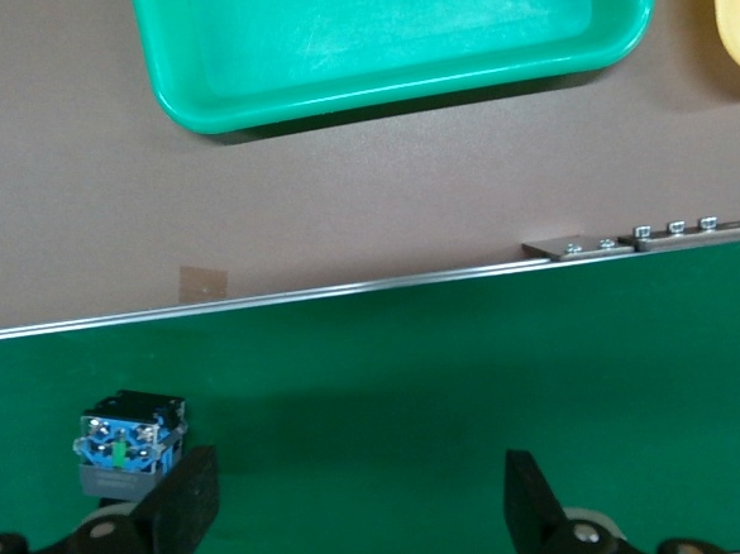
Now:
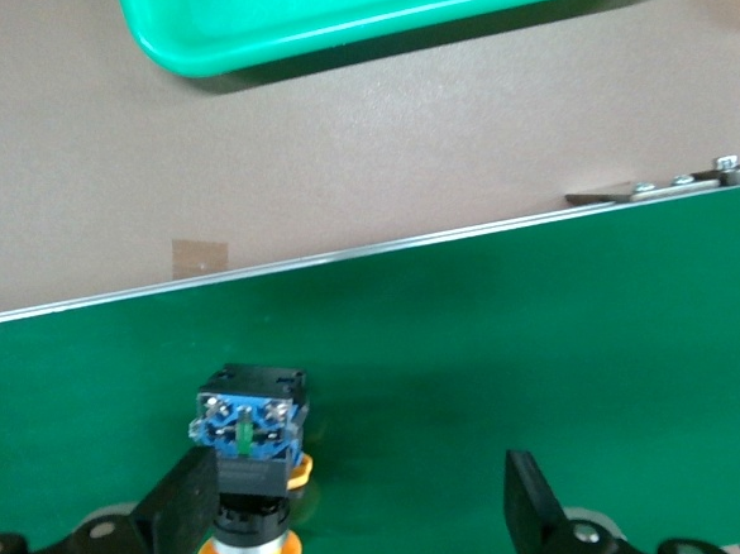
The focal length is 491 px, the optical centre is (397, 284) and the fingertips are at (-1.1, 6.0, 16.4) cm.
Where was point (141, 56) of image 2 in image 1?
[162, 113]
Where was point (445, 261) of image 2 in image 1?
[410, 299]
